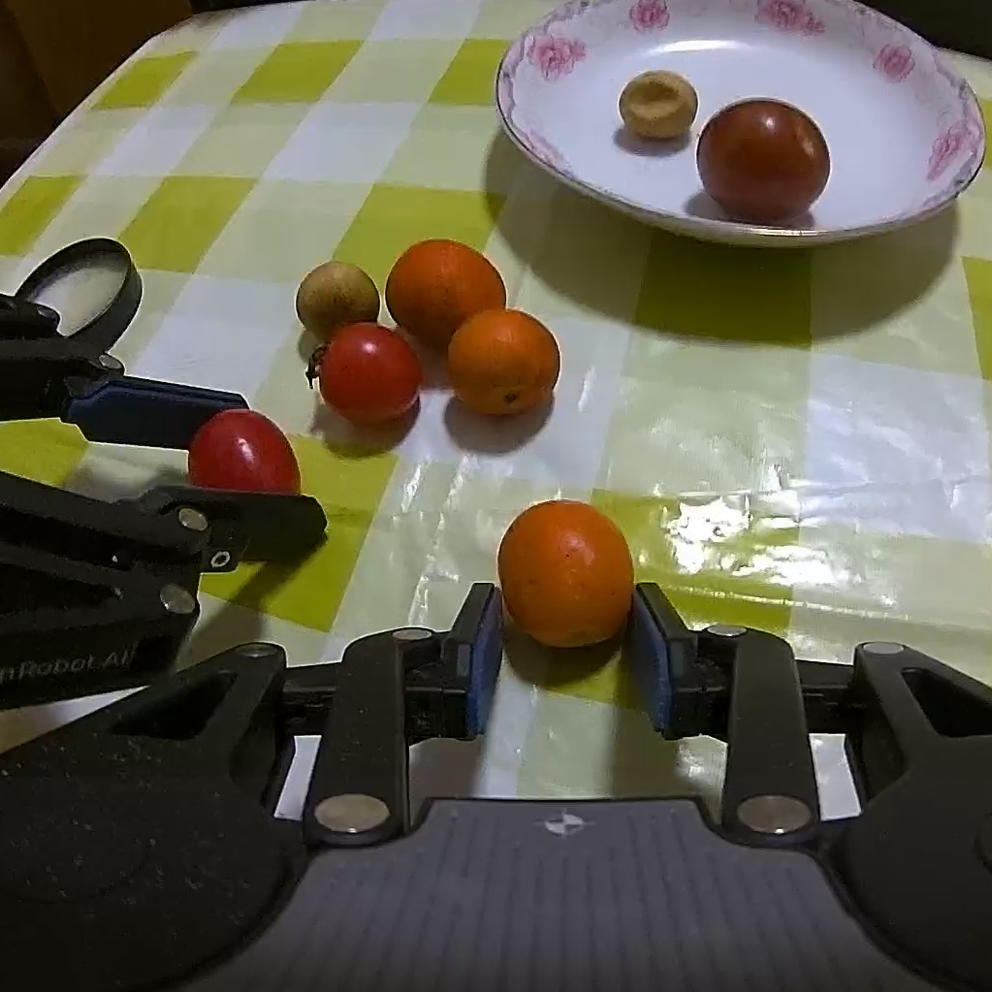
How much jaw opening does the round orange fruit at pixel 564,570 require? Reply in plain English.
The real width of the round orange fruit at pixel 564,570 is roughly 2.7 cm.
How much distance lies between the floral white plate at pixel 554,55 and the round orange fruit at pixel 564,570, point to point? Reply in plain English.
A straight line from the floral white plate at pixel 554,55 to the round orange fruit at pixel 564,570 would be 22.4 cm long.
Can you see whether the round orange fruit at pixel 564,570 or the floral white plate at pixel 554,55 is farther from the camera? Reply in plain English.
Between the round orange fruit at pixel 564,570 and the floral white plate at pixel 554,55, the one lying at greater depth is the floral white plate.
